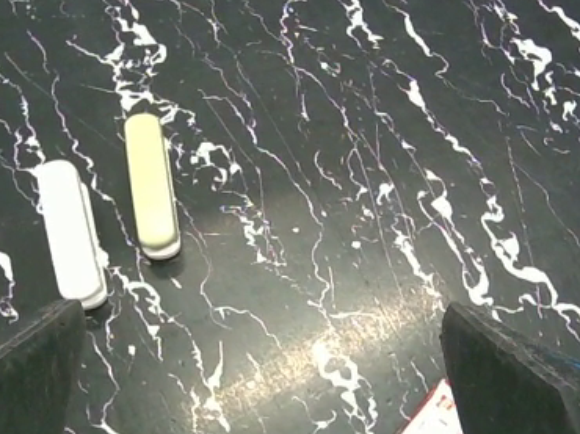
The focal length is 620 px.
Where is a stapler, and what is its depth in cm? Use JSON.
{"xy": [71, 234], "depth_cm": 43.5}
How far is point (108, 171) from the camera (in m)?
0.50
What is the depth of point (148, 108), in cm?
52.8
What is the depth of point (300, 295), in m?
0.47
